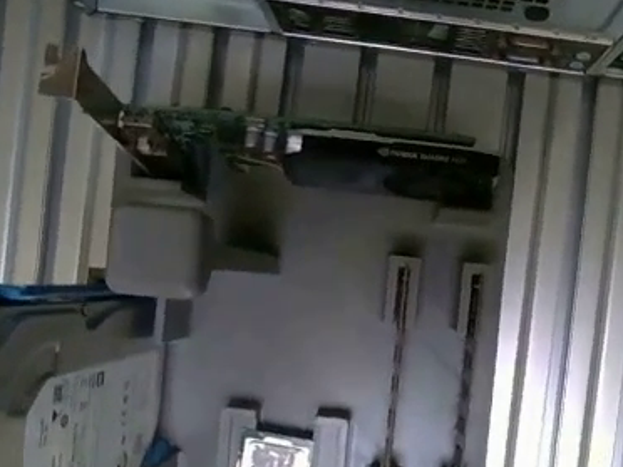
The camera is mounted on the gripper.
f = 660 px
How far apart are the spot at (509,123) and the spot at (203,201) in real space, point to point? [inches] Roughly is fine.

Around 6 inches, point to point.

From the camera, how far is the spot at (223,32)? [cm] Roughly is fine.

Somewhere near 37 centimeters.

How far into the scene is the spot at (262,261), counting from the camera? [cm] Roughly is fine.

Close to 31 centimeters.

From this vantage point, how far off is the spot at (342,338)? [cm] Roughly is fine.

Estimated at 34 centimeters.

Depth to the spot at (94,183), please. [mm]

It's 370 millimeters away.

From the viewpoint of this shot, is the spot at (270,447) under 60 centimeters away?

Yes.

